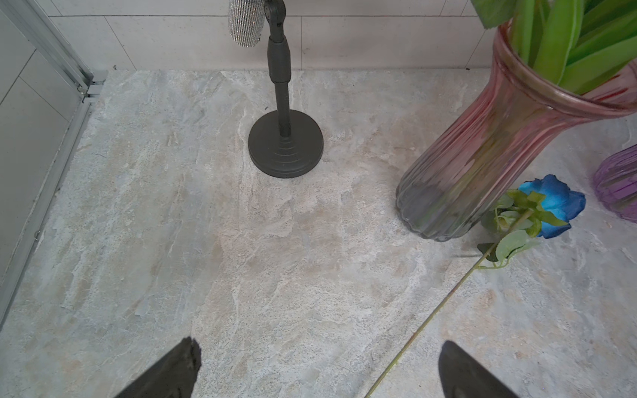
Query: What distance is the blue rose at pixel (555, 205) from the camera at?
Result: about 30.2 centimeters
Query: Which one is less deep in the scene, the pink vase at pixel (512, 135) or the microphone stand at pixel (285, 143)?
Result: the pink vase
Query: Between the spot at pixel (381, 159) and the spot at pixel (536, 22), which is further from where the shot was taken?
Result: the spot at pixel (381, 159)
Query: How far off is the spot at pixel (167, 252) from whoever took this picture?
Result: about 30.9 centimeters
Query: Which lies at a shorter distance from the camera: the spot at pixel (41, 365) or the spot at pixel (547, 327)?
Result: the spot at pixel (41, 365)
Query: Checking: how far is the spot at pixel (490, 367) from my camera right now?
Result: about 27.0 centimeters
Query: Report the depth value at the spot at pixel (497, 315).
Result: about 29.4 centimeters
